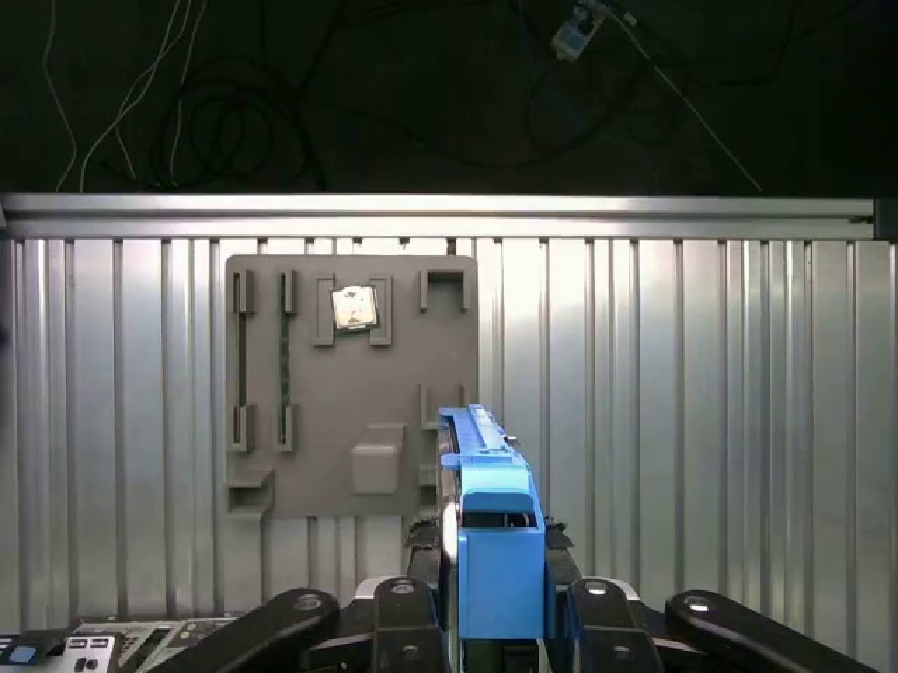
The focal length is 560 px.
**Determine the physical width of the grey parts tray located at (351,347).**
8.0 in

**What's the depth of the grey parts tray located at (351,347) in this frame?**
18.1 in

